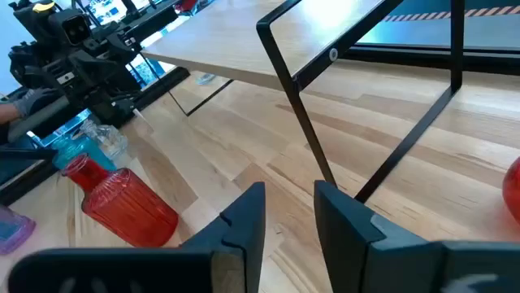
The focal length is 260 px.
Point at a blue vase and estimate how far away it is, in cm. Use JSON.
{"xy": [71, 146], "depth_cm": 44.5}
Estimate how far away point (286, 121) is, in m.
0.382
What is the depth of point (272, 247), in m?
0.247
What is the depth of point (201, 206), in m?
0.328
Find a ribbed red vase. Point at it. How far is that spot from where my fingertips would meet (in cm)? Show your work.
Where the fingertips would meet: at (289, 191), depth ≈ 10.9 cm
Ribbed red vase: at (123, 204), depth ≈ 27.0 cm
Ahead = object depth - fingertip depth = 27.0 - 10.9 = 16.1 cm
Right of the fingertips ≈ -15.5 cm
Down from the fingertips ≈ 4.1 cm
Distance = sqrt(ahead^2 + right^2 + down^2) = sqrt(16.1^2 + (-15.5)^2 + 4.1^2) = 22.7 cm
